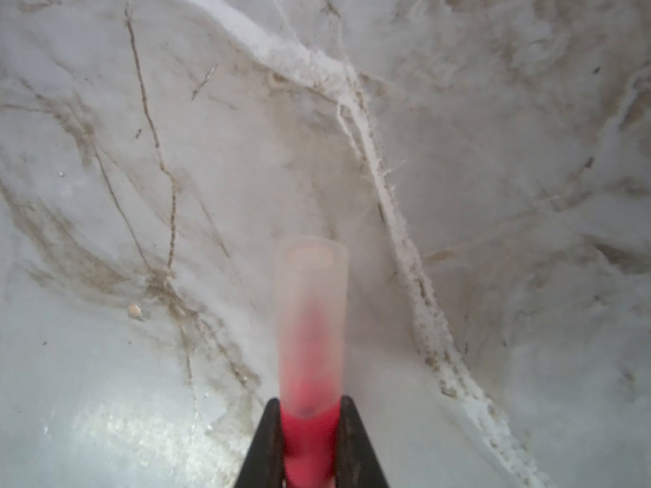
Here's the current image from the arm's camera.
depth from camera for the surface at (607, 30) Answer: 4.4 inches
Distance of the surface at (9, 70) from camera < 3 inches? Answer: no
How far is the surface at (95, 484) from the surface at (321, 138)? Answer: 6.2 inches
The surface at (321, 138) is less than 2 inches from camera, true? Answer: no
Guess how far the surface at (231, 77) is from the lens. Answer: 4.7 inches
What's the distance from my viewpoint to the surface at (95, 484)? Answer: 5.2 inches
